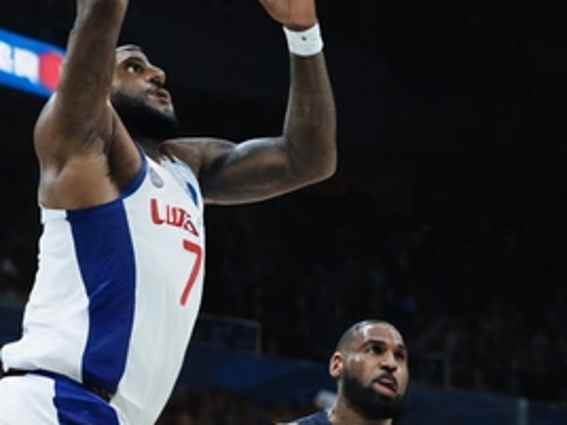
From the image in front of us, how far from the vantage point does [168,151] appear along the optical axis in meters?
4.24

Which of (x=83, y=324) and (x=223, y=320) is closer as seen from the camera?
(x=83, y=324)

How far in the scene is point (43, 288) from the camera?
376cm

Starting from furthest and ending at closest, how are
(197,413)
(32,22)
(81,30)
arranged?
1. (32,22)
2. (197,413)
3. (81,30)

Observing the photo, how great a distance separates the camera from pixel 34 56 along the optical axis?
17865mm

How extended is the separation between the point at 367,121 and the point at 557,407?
519 cm

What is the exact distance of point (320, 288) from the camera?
61.2 feet

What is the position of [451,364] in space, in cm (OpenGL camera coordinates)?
(172, -156, -1791)

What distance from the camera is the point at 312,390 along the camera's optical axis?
54.6ft

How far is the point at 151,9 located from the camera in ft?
63.1

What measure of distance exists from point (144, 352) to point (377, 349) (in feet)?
5.55

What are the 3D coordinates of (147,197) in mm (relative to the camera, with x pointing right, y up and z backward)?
(-296, 32, -3805)

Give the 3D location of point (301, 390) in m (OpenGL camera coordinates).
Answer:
(0.17, -1.68, -16.59)

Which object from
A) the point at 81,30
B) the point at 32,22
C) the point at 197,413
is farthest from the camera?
the point at 32,22

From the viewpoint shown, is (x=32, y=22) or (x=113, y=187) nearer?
(x=113, y=187)

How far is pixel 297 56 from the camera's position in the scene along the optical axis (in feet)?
14.4

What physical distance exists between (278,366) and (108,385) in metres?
12.9

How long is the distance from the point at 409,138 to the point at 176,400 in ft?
21.3

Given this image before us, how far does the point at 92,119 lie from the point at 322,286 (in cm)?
1517

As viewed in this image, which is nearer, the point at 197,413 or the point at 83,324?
the point at 83,324

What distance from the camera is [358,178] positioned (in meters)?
21.2

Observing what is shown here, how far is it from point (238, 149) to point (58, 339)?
92 centimetres

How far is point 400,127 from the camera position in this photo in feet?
68.1
